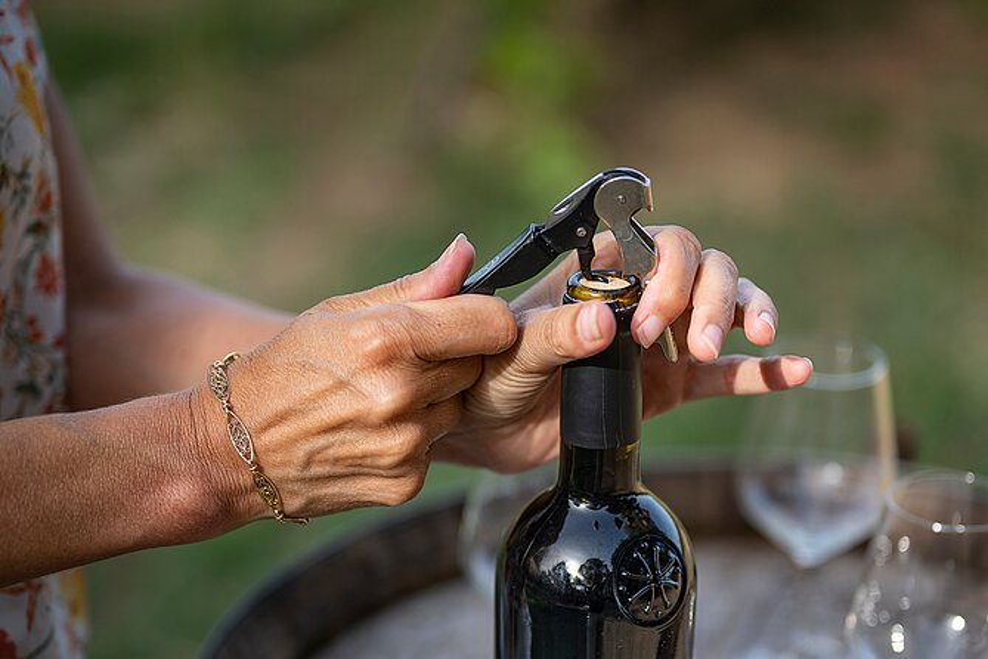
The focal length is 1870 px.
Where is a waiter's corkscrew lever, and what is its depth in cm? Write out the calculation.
Position in the image: (579, 237)
Edge pixels: (460, 291), (650, 209)
Size in pixels = sqrt((650 - 460)^2 + (291 - 209)^2) = 207 px
Real size: about 7.7 cm
Distance = focal length * real size / size in pixels = 1870 * 7.7 / 207 = 69.6 cm
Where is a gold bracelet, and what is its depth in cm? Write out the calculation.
Position in the image: (245, 439)
Edge pixels: (213, 362), (281, 520)
Size in pixels = sqrt((281 - 213)^2 + (520 - 362)^2) = 172 px
Real size: about 6.6 cm
Distance = focal length * real size / size in pixels = 1870 * 6.6 / 172 = 71.8 cm
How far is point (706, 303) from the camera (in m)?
0.723
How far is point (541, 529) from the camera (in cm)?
72.1
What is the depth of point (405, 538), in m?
1.050
